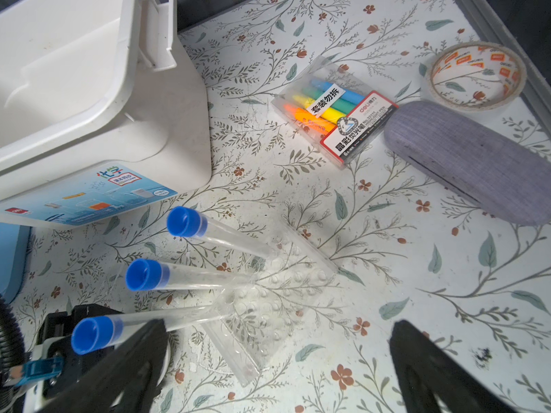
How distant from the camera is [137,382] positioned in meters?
0.078

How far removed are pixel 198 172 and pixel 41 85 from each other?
30.2 cm

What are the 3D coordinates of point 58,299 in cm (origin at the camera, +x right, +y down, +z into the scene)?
(-32.2, 12.9, 35.1)

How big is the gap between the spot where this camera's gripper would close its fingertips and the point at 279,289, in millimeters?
171

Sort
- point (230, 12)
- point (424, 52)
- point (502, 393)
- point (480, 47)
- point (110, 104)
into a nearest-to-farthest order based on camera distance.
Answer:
point (110, 104) → point (502, 393) → point (480, 47) → point (424, 52) → point (230, 12)

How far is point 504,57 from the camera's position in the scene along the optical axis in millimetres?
244

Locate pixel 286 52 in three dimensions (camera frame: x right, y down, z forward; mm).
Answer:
(17, -231, 366)

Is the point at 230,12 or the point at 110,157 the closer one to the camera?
the point at 110,157

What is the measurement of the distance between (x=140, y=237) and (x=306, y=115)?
0.935 ft

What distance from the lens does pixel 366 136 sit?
0.876 ft

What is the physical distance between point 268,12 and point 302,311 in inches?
18.07

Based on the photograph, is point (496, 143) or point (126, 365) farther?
point (496, 143)

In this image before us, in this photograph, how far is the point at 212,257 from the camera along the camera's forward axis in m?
0.299

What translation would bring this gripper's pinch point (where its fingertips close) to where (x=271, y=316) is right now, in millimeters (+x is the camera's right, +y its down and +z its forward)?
(-4, 64, 160)

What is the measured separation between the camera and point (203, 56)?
421 mm

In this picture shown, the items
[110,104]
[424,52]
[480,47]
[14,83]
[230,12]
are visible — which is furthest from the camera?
[230,12]

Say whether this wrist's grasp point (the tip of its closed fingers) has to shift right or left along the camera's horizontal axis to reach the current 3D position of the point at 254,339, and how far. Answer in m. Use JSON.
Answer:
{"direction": "left", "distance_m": 0.023}

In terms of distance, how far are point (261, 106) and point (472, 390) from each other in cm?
35.0

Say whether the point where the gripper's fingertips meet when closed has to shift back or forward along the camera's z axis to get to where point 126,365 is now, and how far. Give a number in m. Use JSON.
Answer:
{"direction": "back", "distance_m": 0.025}

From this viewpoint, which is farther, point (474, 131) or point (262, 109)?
point (262, 109)

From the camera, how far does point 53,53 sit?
324 mm

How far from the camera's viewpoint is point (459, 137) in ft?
0.711

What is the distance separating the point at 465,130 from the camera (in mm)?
218

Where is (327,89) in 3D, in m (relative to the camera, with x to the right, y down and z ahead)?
(0.069, -0.145, 0.304)

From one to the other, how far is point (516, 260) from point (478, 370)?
9.6 centimetres

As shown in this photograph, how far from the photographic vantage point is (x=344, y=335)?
0.231 meters

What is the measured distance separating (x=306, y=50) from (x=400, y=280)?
1.083ft
